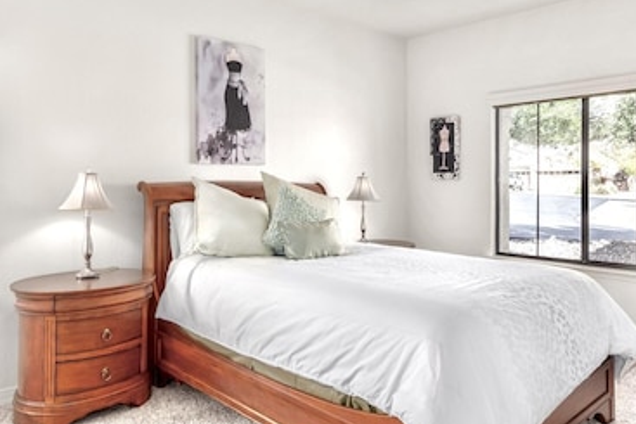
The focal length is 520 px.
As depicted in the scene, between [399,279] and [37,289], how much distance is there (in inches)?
68.2

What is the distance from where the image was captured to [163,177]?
3424mm

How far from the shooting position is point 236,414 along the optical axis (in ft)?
9.02

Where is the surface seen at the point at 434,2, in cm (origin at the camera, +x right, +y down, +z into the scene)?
(92, -168, 412)

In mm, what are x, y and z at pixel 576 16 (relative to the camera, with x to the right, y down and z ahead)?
(2021, -1547, 4117)

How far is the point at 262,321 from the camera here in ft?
7.76

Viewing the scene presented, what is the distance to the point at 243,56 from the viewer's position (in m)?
3.79

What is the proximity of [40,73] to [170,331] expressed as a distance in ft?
5.44

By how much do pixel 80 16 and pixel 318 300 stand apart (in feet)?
7.38

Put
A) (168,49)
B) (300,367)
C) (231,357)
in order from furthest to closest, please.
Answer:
(168,49) > (231,357) > (300,367)

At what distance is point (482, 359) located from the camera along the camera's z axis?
177cm

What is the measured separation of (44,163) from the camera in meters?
2.88

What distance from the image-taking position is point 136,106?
10.7 ft

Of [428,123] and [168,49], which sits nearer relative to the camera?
[168,49]

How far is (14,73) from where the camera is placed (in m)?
2.75

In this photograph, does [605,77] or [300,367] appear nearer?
[300,367]

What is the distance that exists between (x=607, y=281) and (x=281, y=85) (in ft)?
9.65

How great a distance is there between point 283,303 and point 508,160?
10.4 feet

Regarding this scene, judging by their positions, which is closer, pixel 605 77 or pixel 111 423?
pixel 111 423

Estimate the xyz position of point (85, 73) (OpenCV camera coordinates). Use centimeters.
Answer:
(-141, -84, 303)

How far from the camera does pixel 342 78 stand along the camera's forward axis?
4.61m

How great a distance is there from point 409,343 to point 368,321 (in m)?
0.21

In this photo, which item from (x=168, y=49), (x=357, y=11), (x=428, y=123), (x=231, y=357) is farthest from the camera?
(x=428, y=123)
